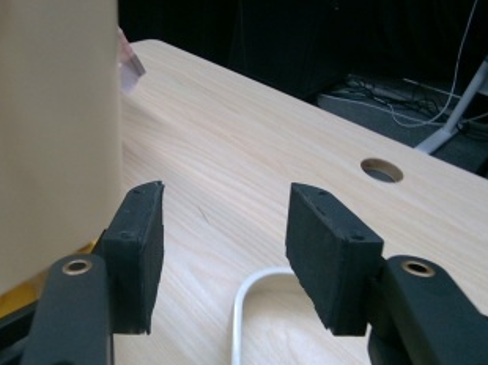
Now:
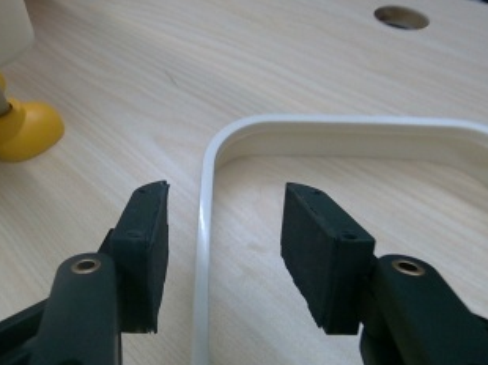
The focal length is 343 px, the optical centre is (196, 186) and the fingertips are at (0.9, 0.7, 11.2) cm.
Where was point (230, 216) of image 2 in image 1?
[250, 343]
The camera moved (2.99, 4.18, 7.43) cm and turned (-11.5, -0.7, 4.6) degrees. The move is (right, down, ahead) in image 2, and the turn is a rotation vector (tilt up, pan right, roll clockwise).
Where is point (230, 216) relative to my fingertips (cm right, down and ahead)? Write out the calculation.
Same point in image 1: (250, 343)
Lens distortion: small
Corrected for the turn = (250, 343) rotated by (11.5, 0.7, -4.6) degrees = (260, 262)
Disparity in y = 262 − 216 = 46 px
Pixels from centre = 262 − 186 = 76 px
Depth = (focal length × move down − pixels from centre × move ahead) / disparity = (343 × 4.18 − 76 × 7.43) / 46 = (1433.74 − 564.68) / 46 = 869.06 / 46 = 18.9 cm
Right of the camera = (x − centre x) × depth / focal length = (230 − 196) × 18.9 / 343 = 1.9 cm
Down from the camera = (y − centre y) × depth / focal length = (216 − 186) × 18.9 / 343 = 1.7 cm
Offset = (right, down, depth) − fingertips = (1.9, 1.7, 18.9) − (0.9, 0.7, 11.2) = (1.0, 1.0, 7.7) cm
Between the fingers? no
